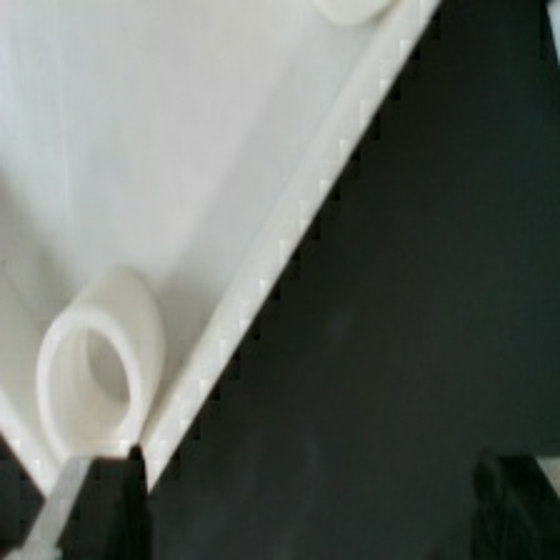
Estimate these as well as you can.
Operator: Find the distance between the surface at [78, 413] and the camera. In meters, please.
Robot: 0.139 meters
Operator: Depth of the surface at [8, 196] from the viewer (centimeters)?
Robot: 14.4 centimeters
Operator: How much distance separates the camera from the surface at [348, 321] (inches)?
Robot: 6.1 inches
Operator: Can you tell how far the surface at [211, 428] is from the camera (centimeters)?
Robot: 16.0 centimeters
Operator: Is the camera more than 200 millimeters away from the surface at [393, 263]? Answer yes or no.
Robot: no
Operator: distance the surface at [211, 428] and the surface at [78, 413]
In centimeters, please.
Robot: 4.8 centimeters
